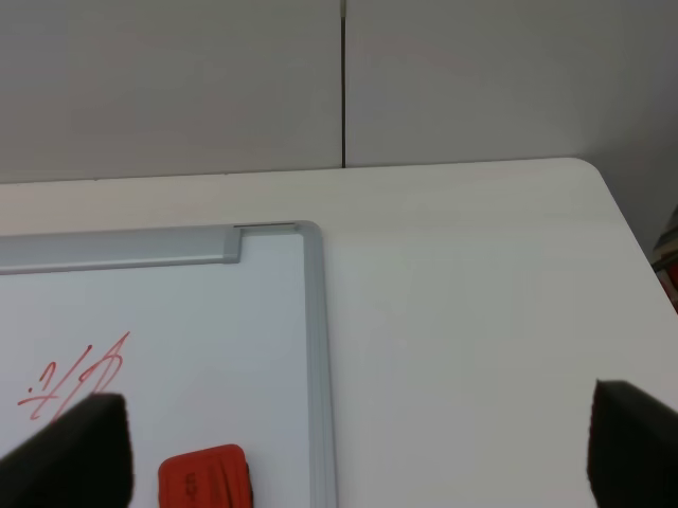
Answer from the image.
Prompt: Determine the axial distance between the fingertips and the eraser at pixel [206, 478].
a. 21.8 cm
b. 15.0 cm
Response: a.

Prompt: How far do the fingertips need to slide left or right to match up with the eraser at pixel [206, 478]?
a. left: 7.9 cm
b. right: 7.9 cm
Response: a.

